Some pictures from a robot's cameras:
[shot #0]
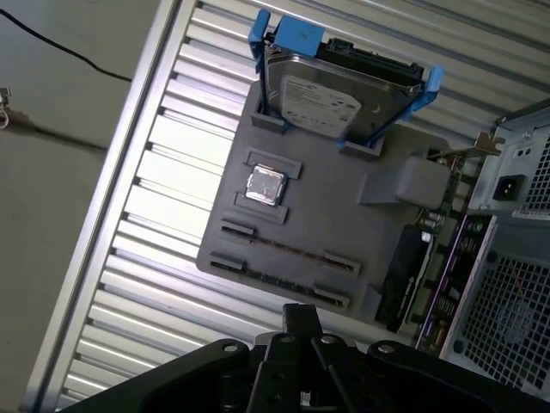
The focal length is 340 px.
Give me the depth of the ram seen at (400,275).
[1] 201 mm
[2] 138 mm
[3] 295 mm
[3]
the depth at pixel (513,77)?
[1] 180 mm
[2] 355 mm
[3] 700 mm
[2]
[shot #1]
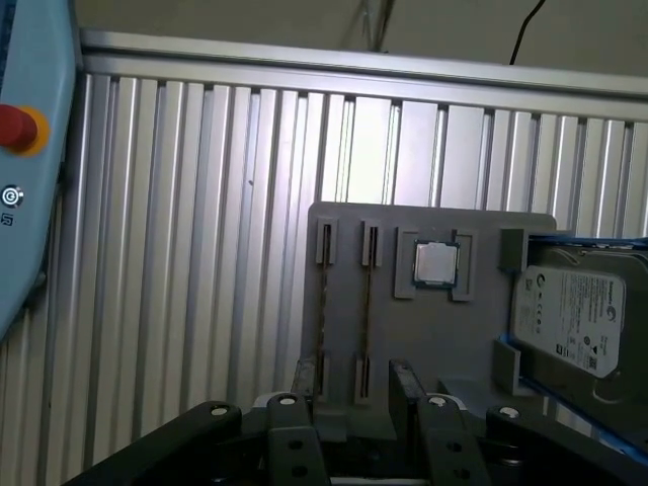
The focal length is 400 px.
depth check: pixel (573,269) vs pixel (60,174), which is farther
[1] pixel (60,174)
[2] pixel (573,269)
[1]
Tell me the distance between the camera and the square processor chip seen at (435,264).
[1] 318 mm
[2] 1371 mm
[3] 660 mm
[1]
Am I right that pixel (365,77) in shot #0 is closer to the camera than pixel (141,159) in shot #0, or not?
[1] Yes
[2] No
[1]
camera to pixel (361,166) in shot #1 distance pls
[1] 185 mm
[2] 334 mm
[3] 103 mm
[2]
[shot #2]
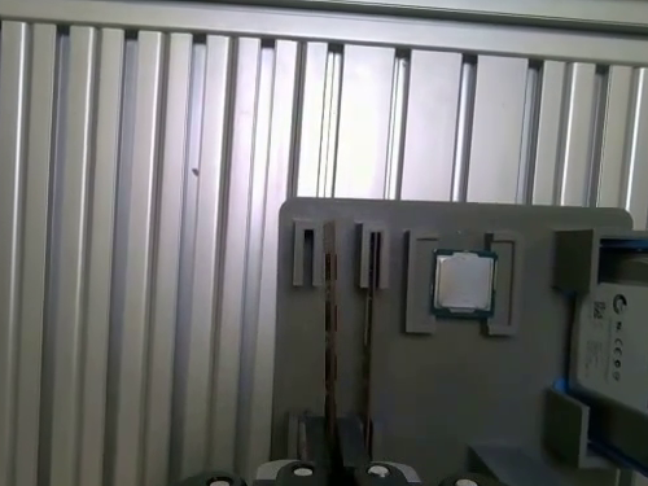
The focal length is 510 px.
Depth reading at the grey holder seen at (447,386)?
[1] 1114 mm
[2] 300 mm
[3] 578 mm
[2]
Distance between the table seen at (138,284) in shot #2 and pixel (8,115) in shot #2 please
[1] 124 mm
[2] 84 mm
[1]
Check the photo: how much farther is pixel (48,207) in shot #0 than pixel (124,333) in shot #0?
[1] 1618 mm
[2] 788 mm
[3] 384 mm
[2]
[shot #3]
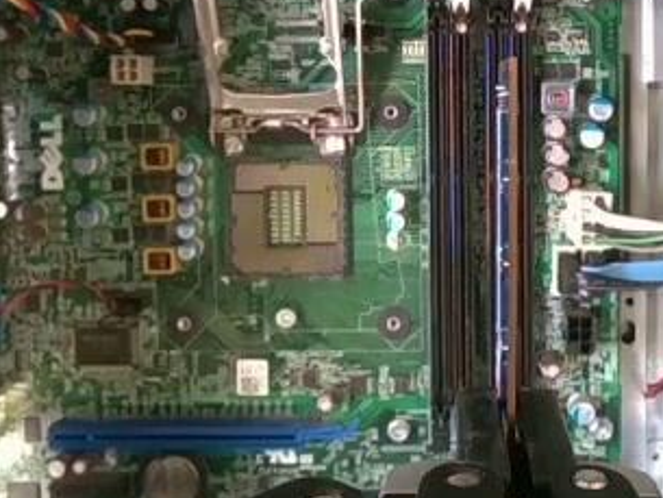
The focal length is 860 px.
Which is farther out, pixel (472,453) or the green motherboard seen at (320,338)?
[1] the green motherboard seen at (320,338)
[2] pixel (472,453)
[1]
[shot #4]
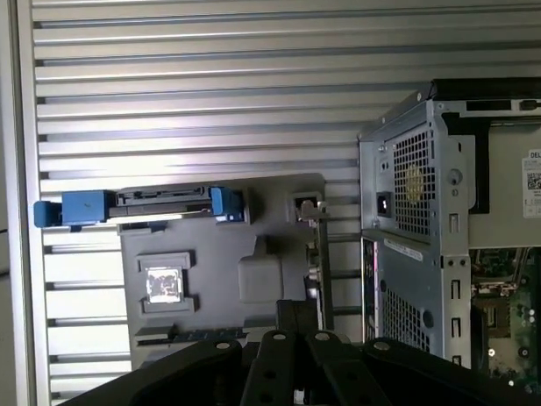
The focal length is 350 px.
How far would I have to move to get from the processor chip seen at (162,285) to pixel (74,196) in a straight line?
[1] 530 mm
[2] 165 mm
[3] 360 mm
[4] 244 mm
[2]
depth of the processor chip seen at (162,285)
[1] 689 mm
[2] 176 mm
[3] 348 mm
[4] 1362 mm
[3]
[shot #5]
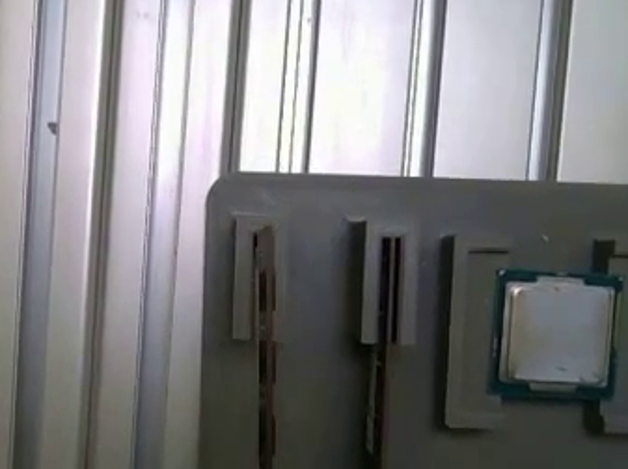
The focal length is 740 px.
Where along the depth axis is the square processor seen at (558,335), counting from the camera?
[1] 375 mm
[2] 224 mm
[2]
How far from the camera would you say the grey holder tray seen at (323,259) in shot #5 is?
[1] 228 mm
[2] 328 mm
[1]
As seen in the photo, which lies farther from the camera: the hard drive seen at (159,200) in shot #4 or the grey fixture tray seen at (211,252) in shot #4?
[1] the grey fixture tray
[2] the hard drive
[1]
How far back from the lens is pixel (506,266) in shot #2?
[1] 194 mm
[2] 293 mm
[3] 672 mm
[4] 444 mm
[2]
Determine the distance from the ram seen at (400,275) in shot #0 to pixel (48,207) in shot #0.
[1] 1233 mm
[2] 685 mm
[1]
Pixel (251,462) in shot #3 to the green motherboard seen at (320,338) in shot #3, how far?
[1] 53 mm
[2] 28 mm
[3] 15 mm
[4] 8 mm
[1]
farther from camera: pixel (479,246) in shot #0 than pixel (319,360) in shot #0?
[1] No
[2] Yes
[2]
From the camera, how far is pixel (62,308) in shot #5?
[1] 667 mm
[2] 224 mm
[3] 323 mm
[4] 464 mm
[2]
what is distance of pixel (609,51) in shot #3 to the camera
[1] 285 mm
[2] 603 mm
[1]
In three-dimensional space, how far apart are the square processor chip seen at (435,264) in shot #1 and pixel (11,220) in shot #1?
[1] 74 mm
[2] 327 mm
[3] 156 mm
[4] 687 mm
[2]
